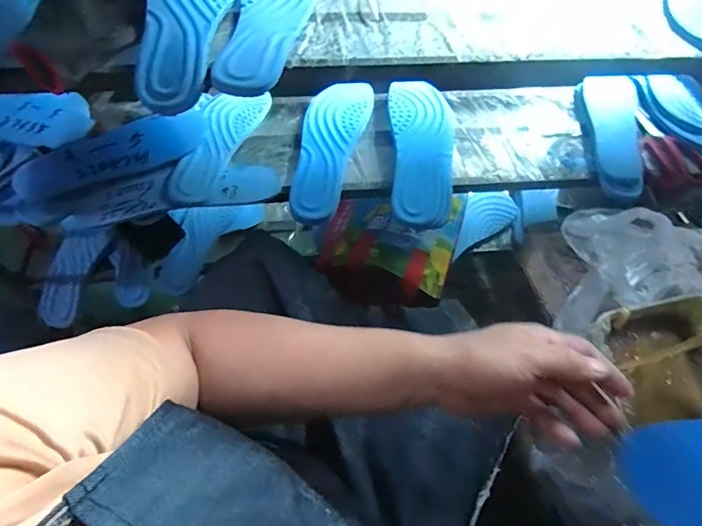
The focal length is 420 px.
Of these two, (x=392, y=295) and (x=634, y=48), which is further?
(x=392, y=295)

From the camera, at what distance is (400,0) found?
1.537 feet

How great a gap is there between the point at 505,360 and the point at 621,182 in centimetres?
41.5

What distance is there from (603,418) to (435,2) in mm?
458

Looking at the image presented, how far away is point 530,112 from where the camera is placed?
65.0 centimetres

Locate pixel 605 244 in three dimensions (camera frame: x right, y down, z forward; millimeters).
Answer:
(291, -21, 469)

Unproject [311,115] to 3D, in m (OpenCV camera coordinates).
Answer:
(-0.057, -0.218, 0.620)

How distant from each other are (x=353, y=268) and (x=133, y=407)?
43.9 centimetres

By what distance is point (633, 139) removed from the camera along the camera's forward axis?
0.60 meters

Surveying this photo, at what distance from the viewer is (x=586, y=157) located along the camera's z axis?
60.1 centimetres

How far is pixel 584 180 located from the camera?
578 mm

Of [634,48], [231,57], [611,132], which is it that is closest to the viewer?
[634,48]

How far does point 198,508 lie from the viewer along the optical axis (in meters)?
0.21

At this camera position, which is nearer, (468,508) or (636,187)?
(468,508)

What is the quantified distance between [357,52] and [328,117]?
197 millimetres

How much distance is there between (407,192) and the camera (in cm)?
54.5

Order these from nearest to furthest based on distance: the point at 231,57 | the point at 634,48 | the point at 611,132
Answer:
the point at 634,48
the point at 231,57
the point at 611,132

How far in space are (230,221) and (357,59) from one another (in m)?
0.45

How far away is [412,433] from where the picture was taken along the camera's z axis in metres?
0.43

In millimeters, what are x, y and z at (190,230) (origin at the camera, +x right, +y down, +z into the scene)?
(-284, -60, 765)

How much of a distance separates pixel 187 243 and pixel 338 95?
38.1 cm

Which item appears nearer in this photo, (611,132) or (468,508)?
(468,508)

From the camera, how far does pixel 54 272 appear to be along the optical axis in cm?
74.2
